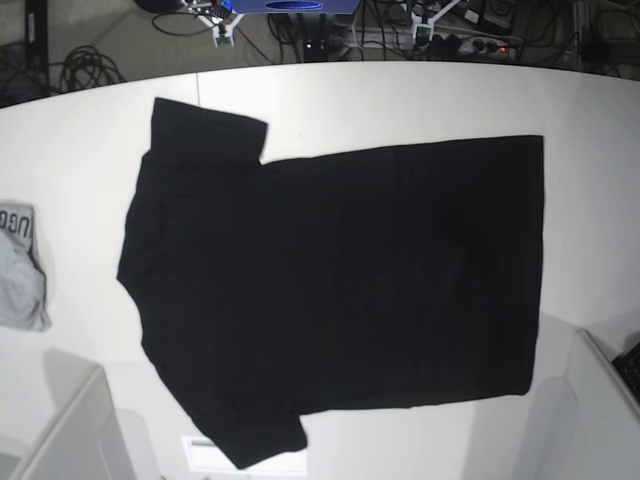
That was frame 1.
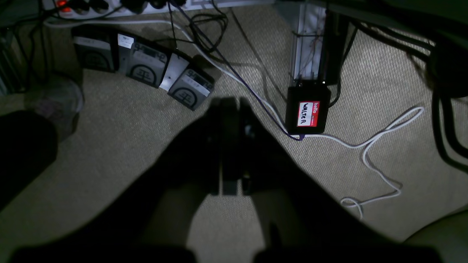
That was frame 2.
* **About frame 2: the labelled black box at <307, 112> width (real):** 3.9 inches
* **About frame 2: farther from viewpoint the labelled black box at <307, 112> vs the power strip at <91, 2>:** the labelled black box
